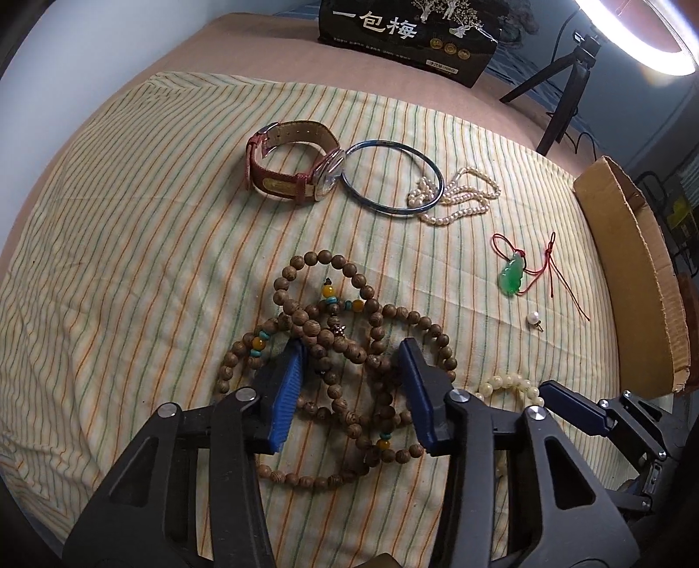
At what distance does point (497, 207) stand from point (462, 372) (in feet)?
0.42

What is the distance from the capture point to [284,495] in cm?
8.8

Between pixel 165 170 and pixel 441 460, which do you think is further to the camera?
pixel 165 170

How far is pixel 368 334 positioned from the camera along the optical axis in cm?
12.3

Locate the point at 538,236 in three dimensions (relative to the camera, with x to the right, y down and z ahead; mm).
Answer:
(151, -31, 176)

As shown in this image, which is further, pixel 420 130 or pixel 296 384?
pixel 420 130

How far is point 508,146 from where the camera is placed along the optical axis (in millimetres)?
225

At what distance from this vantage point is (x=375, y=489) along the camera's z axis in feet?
0.32

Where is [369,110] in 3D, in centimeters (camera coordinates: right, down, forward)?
(1.6, -14.0, 19.7)

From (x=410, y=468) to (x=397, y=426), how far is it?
0.03 metres

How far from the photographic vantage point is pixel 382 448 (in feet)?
0.34

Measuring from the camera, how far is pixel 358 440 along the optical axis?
10.3 cm

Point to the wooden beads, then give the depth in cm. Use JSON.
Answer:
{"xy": [345, 344], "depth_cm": 11.3}

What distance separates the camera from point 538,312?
14.7cm

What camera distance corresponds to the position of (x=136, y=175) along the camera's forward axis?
0.13 meters

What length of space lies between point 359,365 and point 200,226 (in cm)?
10.9

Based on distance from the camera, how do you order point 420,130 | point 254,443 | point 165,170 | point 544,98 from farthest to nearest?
point 544,98 > point 420,130 > point 165,170 > point 254,443

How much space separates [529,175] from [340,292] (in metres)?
0.23
